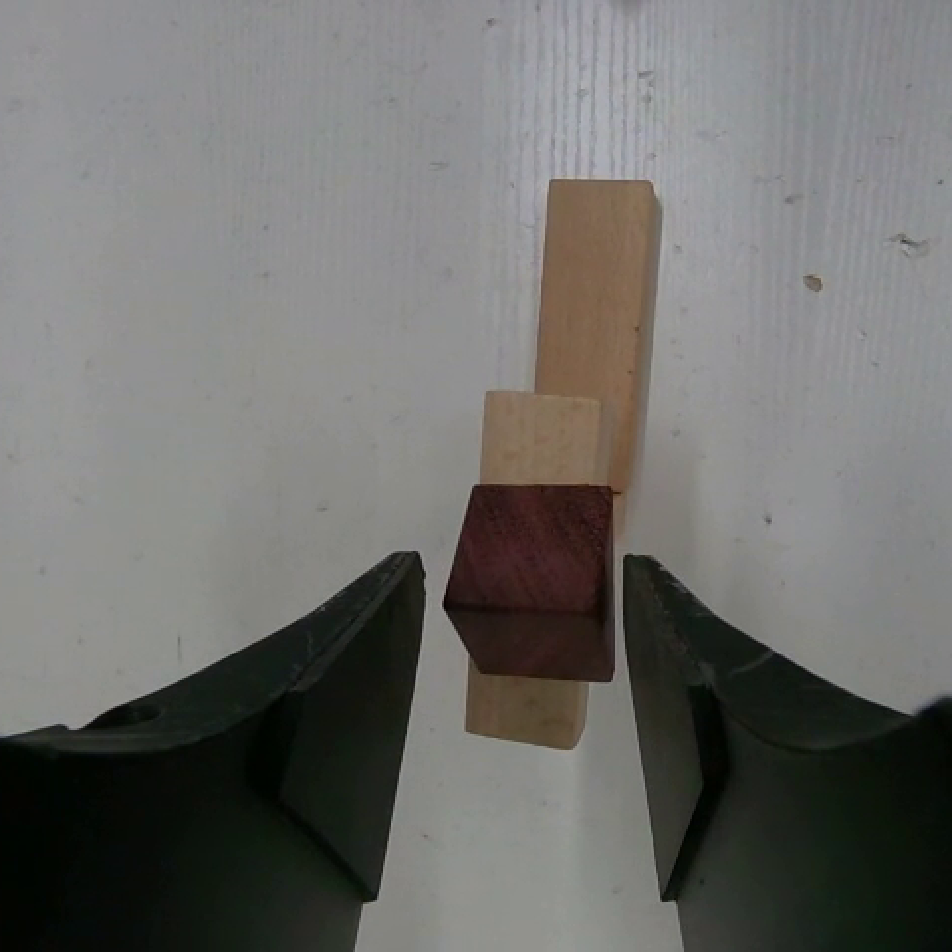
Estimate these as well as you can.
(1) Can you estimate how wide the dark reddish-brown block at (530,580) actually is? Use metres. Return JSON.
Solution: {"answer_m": 0.030}
